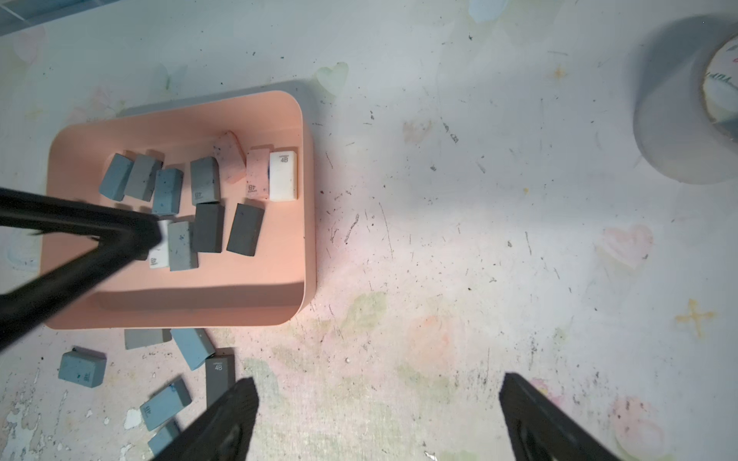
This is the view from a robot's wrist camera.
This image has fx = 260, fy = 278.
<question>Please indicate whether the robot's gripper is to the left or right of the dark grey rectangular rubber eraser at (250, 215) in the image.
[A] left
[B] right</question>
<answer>[B]</answer>
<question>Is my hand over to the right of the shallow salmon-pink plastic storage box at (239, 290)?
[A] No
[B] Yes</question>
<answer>[B]</answer>
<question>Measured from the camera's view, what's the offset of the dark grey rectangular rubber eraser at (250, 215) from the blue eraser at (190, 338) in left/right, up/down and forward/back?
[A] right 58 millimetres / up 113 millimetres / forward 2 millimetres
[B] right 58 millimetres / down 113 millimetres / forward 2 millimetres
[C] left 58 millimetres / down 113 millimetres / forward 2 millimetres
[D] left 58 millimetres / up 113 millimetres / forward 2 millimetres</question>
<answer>[A]</answer>
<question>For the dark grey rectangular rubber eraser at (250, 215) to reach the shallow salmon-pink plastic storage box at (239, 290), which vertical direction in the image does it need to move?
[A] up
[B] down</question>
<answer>[B]</answer>
